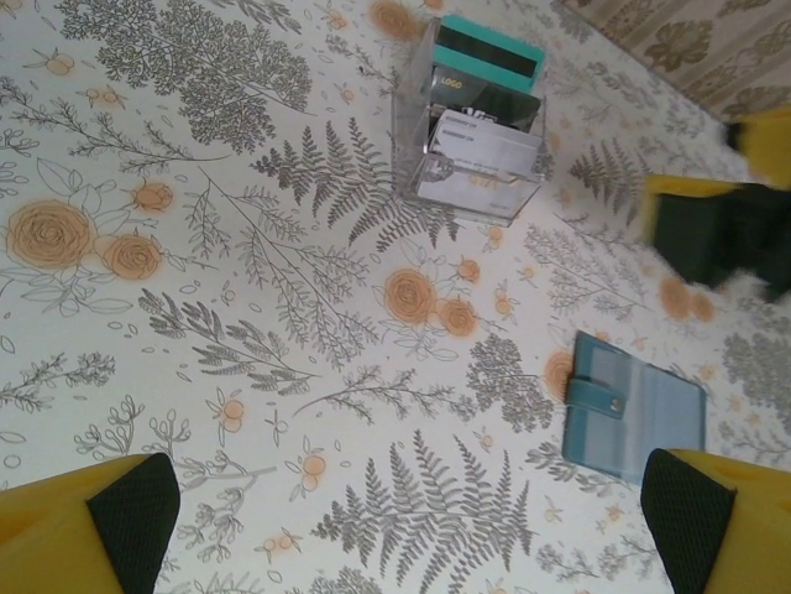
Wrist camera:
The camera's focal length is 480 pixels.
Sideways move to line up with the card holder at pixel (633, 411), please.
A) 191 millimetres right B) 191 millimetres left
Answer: A) 191 millimetres right
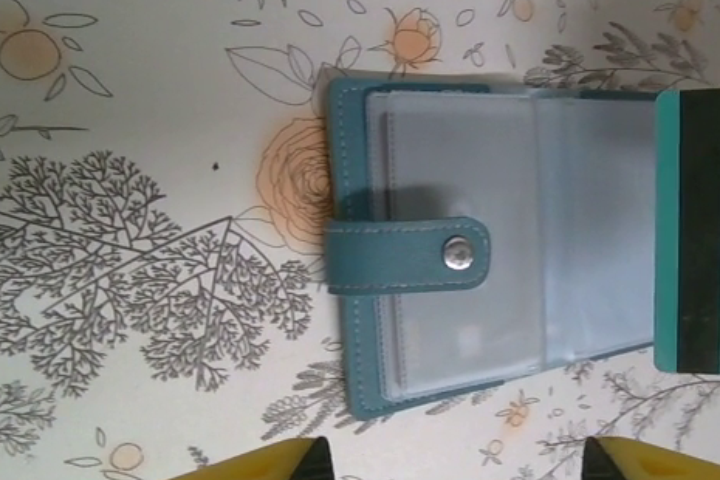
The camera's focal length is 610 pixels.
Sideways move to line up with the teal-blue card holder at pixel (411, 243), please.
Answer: 12 millimetres left
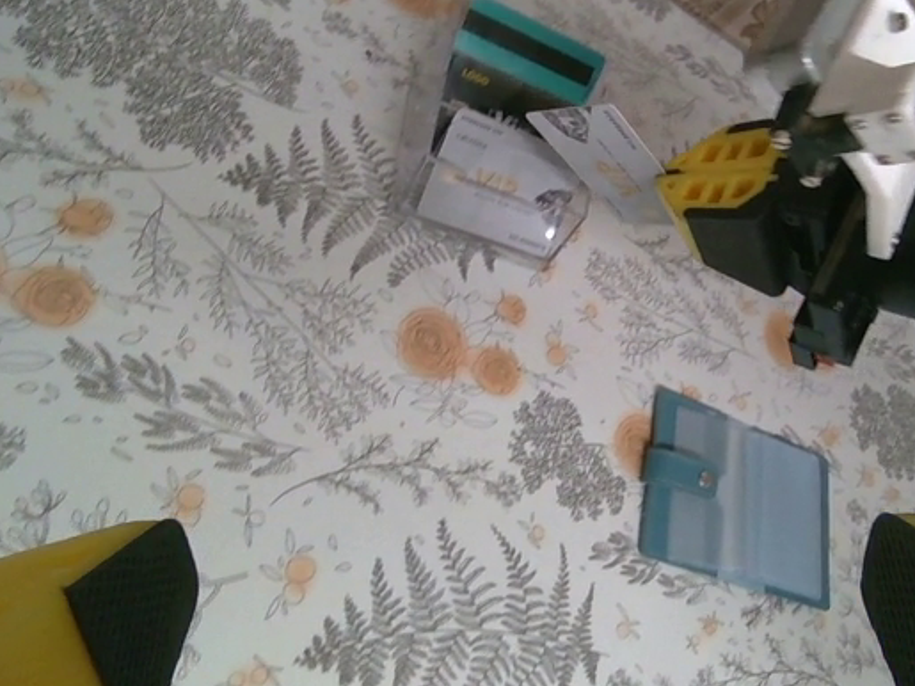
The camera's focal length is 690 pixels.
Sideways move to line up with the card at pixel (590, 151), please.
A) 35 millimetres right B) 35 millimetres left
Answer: A) 35 millimetres right
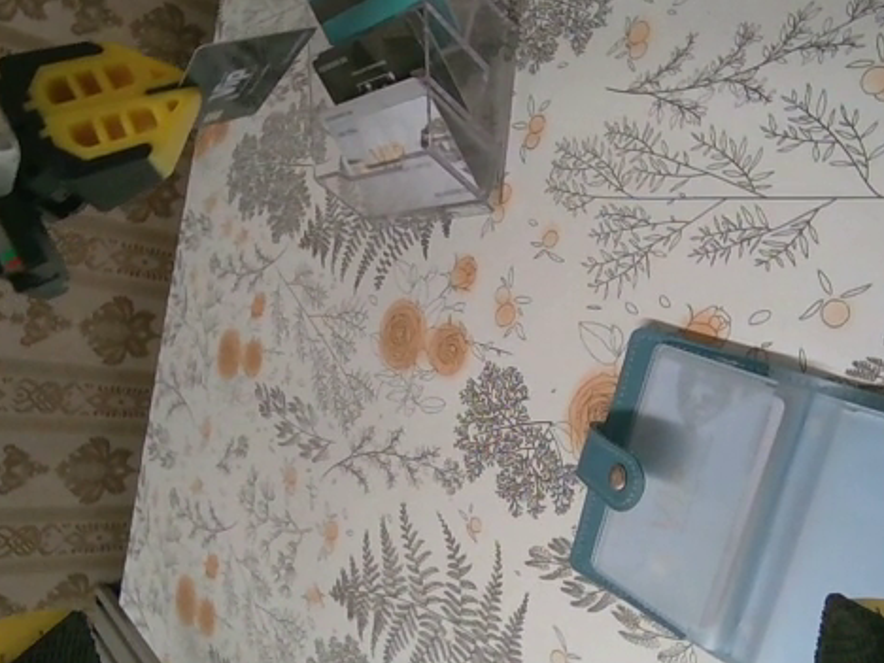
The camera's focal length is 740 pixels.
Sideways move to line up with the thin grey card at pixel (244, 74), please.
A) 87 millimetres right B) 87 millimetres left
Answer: B) 87 millimetres left
